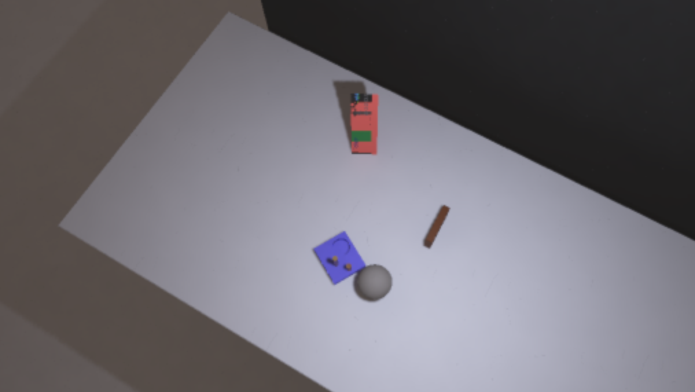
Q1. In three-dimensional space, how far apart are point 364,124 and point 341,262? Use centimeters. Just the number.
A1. 28.1

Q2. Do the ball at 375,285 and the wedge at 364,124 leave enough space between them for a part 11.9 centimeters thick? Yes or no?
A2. yes

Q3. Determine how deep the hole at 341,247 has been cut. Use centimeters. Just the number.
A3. 1.0

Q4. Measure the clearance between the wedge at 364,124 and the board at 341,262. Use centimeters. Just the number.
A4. 17.6

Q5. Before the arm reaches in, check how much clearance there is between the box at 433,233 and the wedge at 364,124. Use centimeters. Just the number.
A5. 18.5

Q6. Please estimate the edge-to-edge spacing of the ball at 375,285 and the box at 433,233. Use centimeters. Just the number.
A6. 9.4

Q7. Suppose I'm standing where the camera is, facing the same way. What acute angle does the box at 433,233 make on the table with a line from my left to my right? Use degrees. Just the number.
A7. 61

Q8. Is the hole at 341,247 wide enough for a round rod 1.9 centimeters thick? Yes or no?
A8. yes

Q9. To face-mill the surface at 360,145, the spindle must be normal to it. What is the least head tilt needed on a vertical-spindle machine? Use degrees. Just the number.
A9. 66

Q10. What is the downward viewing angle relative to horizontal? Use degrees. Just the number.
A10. 68

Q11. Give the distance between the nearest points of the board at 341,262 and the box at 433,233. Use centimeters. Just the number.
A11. 12.3

